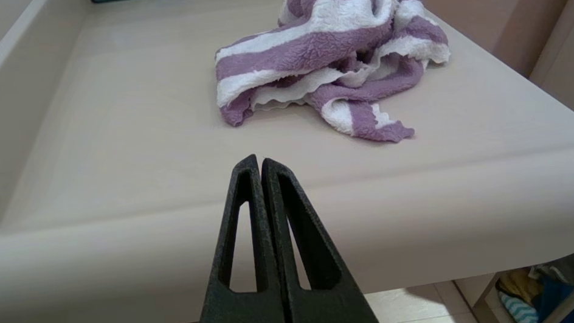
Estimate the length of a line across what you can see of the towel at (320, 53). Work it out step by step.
Actual size ≈ 18.4 cm
Edges: (216, 53), (450, 53)
Size in pixels = 450 - 216 = 234 px
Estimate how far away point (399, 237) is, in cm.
22.4
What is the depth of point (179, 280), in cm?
21.8
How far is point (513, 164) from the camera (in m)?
0.232
